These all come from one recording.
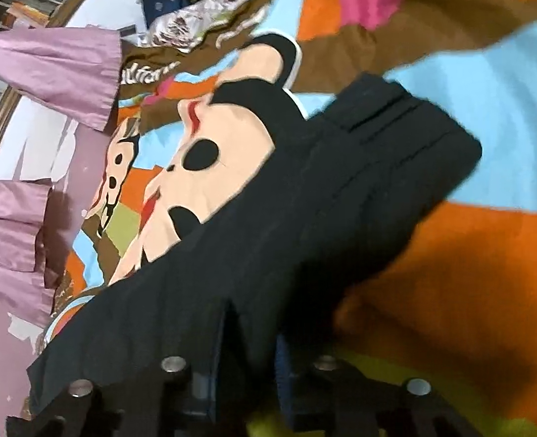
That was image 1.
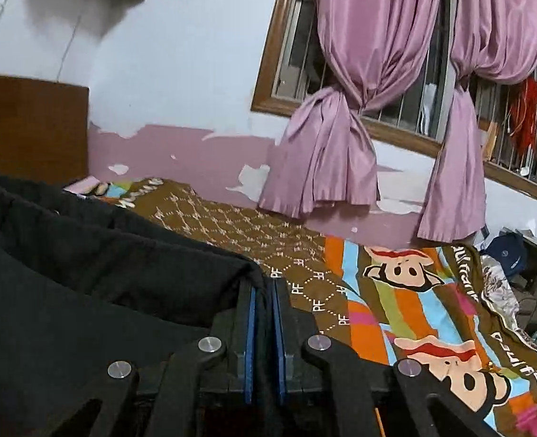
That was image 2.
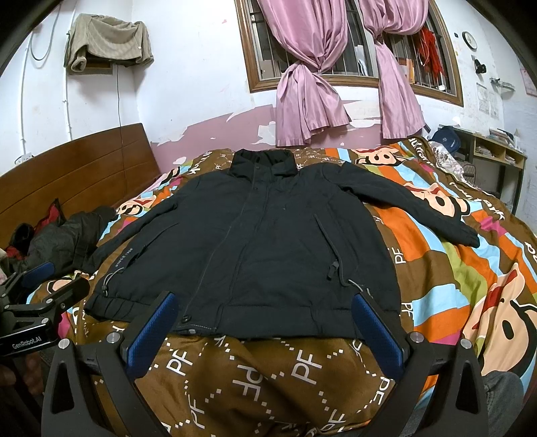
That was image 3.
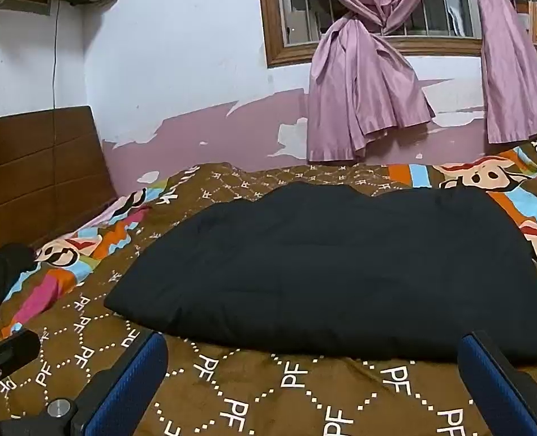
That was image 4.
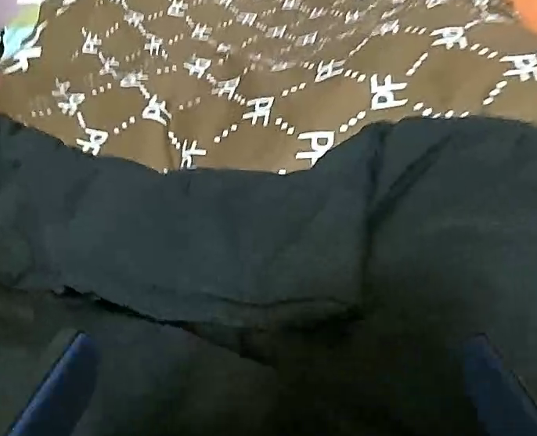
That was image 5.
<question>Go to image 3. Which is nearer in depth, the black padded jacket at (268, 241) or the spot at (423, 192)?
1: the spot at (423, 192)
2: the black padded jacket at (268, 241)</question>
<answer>2</answer>
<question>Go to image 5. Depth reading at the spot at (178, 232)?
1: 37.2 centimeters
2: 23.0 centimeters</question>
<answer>2</answer>
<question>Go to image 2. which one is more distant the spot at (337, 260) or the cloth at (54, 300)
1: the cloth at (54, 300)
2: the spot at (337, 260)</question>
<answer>2</answer>
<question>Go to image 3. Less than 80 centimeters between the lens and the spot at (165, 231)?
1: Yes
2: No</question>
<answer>1</answer>
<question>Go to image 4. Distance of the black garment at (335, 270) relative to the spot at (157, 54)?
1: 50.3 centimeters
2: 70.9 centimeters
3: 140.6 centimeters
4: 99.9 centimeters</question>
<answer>3</answer>
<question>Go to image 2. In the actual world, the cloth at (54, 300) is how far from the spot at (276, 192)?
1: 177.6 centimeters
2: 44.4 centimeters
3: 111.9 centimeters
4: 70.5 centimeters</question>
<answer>3</answer>
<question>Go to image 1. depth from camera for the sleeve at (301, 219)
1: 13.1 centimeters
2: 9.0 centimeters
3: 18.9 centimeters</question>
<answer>1</answer>
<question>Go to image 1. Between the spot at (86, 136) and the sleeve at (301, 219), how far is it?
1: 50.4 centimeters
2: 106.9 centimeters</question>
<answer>2</answer>
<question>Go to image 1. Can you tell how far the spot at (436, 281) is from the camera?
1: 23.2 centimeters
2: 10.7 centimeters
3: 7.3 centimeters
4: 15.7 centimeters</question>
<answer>2</answer>
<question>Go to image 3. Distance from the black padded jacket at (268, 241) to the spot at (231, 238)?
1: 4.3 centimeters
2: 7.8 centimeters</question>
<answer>2</answer>
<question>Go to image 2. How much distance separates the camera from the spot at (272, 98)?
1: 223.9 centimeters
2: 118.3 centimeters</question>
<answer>2</answer>
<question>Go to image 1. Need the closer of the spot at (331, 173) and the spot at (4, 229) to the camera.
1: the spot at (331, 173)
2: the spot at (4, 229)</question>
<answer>1</answer>
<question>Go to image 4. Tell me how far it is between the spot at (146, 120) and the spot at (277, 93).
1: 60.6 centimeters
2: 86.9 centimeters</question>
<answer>1</answer>
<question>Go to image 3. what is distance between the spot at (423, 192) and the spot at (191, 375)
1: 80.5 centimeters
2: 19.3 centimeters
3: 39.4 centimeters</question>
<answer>1</answer>
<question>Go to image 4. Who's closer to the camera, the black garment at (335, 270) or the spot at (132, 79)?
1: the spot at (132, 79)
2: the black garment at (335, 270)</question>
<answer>2</answer>
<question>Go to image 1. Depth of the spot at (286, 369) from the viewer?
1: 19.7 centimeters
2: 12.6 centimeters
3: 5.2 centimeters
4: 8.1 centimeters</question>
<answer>4</answer>
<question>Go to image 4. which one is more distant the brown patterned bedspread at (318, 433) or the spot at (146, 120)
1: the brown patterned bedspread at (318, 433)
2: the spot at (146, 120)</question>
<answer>2</answer>
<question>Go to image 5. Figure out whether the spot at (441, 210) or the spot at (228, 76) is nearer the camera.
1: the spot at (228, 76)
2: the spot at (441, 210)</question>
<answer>2</answer>
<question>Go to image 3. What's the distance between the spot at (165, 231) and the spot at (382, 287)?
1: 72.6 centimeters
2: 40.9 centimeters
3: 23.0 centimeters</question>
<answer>2</answer>
